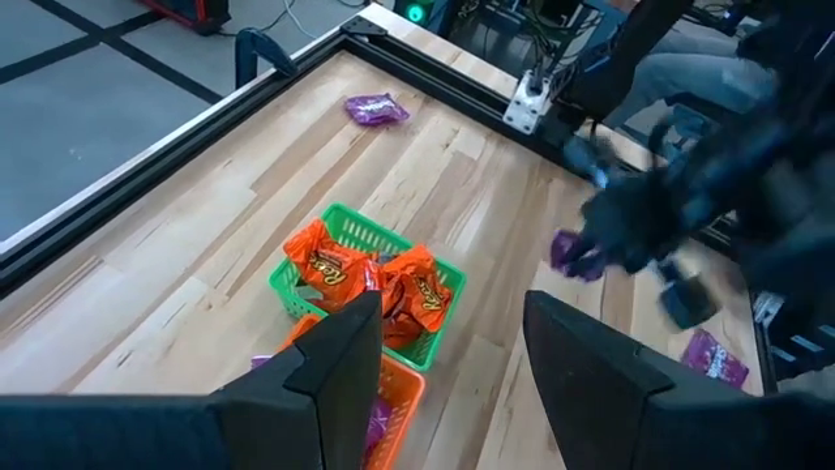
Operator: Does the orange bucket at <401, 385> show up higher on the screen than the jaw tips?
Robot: No
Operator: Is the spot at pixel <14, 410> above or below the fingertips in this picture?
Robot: Below
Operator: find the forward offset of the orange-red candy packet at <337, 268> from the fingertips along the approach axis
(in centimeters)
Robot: 24.5 centimeters
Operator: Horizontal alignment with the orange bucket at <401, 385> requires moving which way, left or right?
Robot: Left
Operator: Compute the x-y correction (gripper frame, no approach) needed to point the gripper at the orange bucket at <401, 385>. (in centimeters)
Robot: 2.7 centimeters to the left and 17.7 centimeters down
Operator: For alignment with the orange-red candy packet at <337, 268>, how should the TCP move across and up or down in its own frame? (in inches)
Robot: 3.3 inches to the left and 3.8 inches down
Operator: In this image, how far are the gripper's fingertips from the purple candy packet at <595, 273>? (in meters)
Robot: 0.337 meters
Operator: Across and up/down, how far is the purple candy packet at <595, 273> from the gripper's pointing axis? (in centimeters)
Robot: 15.8 centimeters to the right and 11.5 centimeters down
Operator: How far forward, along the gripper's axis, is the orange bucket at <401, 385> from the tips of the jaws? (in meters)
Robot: 0.189 meters
